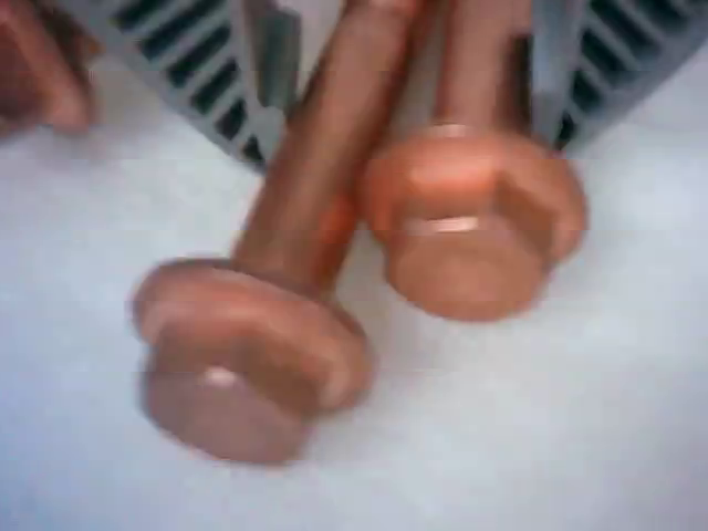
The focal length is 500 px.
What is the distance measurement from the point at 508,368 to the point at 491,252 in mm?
56

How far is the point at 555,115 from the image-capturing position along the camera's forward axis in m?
0.092

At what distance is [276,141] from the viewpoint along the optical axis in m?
0.090

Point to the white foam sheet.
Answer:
(553, 441)

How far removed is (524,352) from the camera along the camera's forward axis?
129 millimetres

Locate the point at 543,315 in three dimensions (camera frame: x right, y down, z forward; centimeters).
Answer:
(5.0, 1.4, 12.4)

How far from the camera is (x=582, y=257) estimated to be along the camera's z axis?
0.117m

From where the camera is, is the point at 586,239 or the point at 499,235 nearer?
the point at 499,235

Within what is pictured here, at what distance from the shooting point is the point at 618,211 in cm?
11.3

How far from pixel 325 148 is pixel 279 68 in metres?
0.016

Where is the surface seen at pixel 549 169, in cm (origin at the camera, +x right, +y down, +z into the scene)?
(3.6, -1.5, 8.7)

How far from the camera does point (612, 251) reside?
117mm

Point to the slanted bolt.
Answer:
(248, 370)

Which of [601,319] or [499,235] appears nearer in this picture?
[499,235]

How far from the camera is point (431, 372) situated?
13.0cm

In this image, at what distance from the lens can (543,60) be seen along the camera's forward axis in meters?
0.088

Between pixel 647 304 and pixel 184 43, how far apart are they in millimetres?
119

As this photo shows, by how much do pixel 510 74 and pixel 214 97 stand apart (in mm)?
56

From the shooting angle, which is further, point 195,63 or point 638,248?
point 638,248
